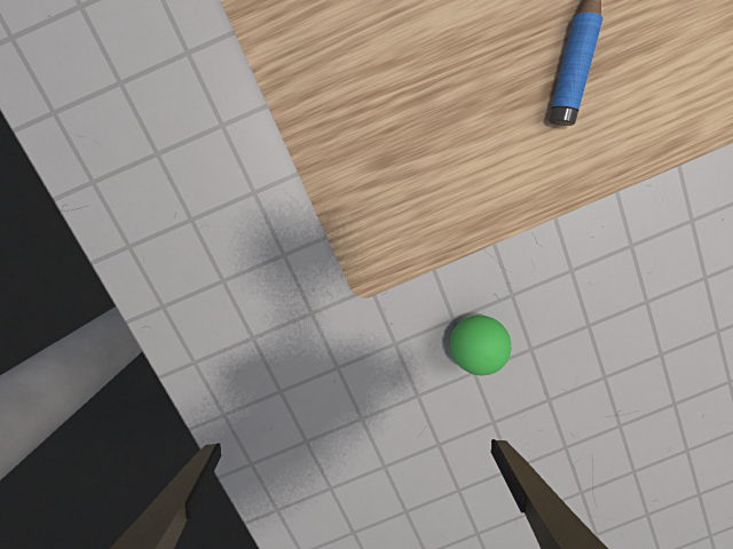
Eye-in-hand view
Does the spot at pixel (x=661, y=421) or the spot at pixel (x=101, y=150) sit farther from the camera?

The spot at pixel (x=661, y=421)

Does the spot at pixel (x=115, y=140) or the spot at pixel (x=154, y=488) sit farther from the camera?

The spot at pixel (x=154, y=488)

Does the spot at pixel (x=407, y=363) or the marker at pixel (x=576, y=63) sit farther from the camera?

The spot at pixel (x=407, y=363)

